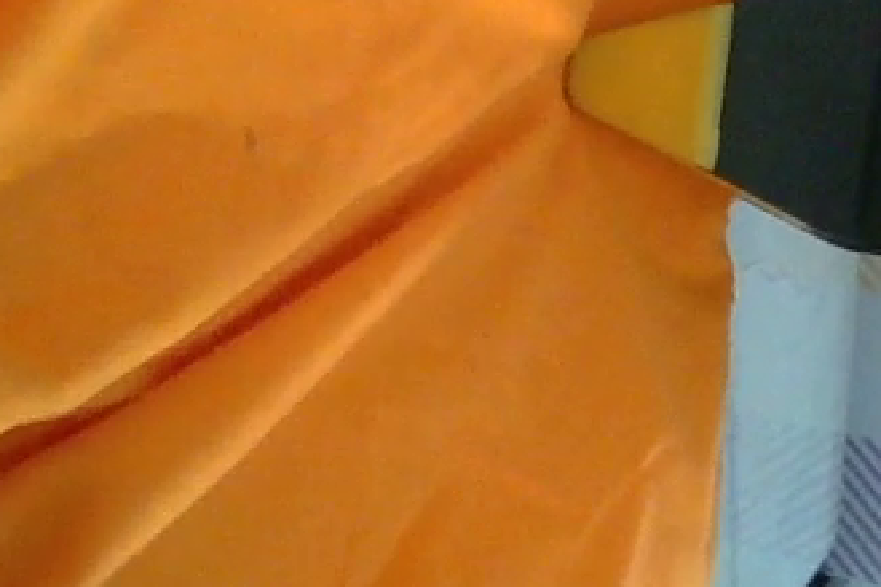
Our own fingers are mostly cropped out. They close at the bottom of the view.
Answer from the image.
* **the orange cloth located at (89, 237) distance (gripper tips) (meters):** 0.050
